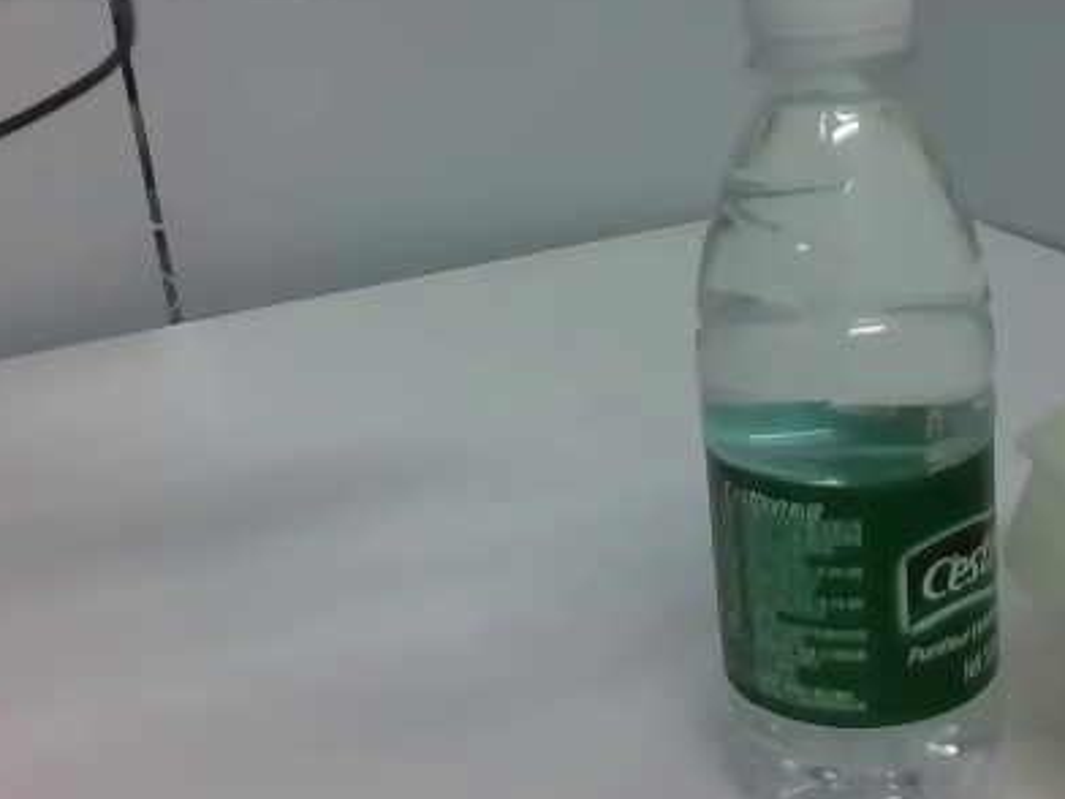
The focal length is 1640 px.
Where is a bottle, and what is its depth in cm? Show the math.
Pixel: (843, 341)
Edges: (702, 396), (993, 389)
Size in pixels = √((993 - 702)² + (396 - 389)²) = 291 px
Real size ≈ 5.7 cm
Distance = focal length · real size / size in pixels = 1640 · 5.7 / 291 = 32.1 cm
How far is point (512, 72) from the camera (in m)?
0.76
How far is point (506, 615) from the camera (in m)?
0.44
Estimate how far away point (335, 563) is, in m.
0.48
